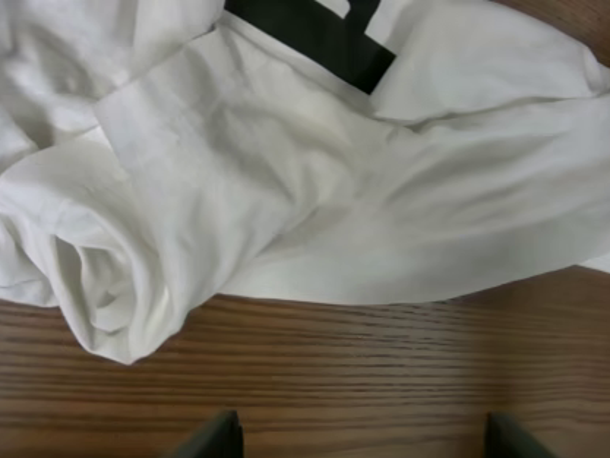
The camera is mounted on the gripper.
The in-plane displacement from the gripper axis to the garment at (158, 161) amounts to 69 mm to the left and 33 mm up.
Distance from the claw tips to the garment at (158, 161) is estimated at 115 mm.
